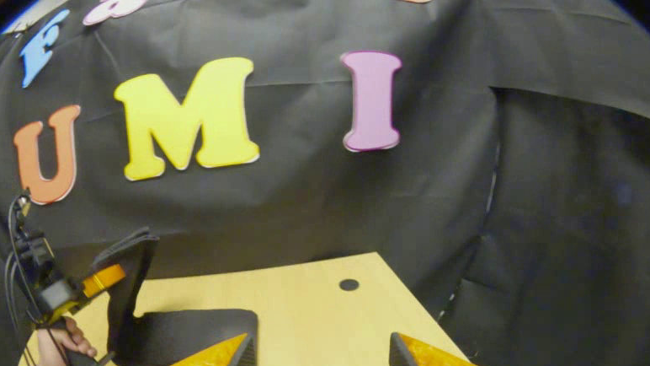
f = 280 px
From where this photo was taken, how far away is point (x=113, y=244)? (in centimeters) ~55.7 cm.
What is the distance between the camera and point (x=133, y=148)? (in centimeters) ~52.8 cm.
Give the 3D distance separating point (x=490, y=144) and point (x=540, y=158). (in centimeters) ~17.9 cm.
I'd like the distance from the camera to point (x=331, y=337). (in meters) ~0.450 m.
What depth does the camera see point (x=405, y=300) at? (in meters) ~0.567 m.
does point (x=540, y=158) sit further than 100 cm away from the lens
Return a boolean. False
